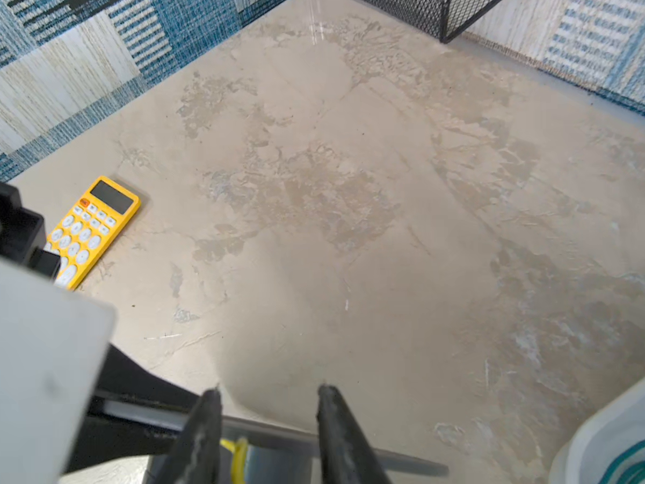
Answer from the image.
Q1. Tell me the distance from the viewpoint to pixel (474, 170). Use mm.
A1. 394 millimeters

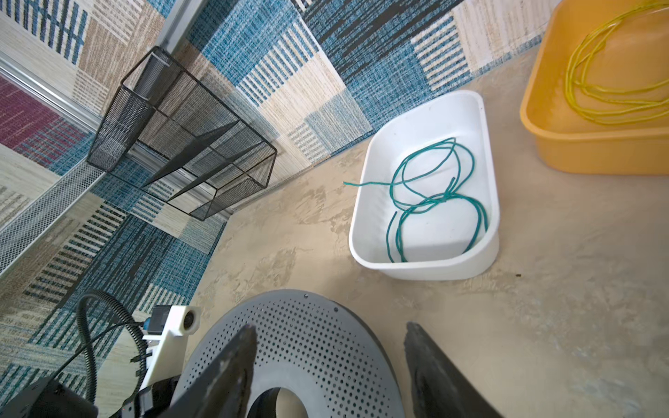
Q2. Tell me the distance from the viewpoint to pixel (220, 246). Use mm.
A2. 762 millimeters

